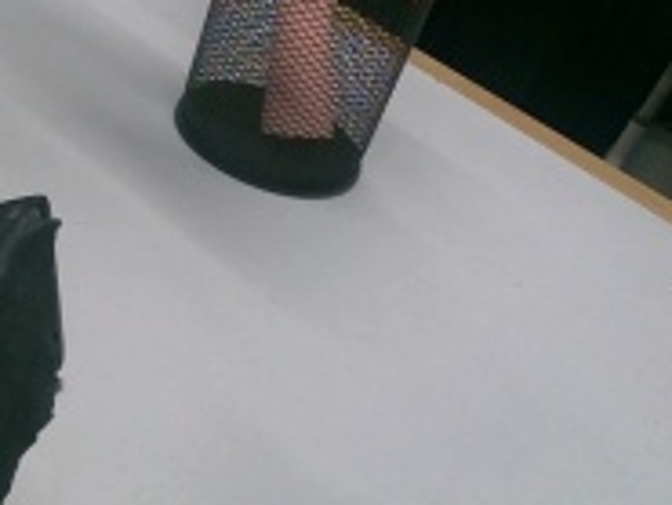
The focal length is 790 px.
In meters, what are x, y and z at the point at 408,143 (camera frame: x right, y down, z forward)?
(0.036, -0.055, 0.394)

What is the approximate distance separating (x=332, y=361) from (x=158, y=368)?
0.055 meters

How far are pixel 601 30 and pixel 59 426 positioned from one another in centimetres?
167.5

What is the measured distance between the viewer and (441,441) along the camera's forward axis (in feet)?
0.765

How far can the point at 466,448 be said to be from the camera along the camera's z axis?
23.5cm

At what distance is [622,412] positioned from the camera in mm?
279

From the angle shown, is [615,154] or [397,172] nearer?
[397,172]

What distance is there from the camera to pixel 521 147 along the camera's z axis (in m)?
0.451

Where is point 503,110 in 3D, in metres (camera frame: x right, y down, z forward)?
(0.113, -0.097, 0.535)

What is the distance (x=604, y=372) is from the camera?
294mm

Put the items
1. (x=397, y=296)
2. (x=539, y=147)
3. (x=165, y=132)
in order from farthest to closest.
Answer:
1. (x=539, y=147)
2. (x=165, y=132)
3. (x=397, y=296)

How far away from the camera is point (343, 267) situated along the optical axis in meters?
0.285

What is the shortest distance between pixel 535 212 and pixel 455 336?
0.133 metres

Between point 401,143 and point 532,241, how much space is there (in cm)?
8.1

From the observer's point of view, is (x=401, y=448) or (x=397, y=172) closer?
(x=401, y=448)

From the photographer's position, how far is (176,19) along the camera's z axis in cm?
41.3

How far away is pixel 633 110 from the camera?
1663 mm
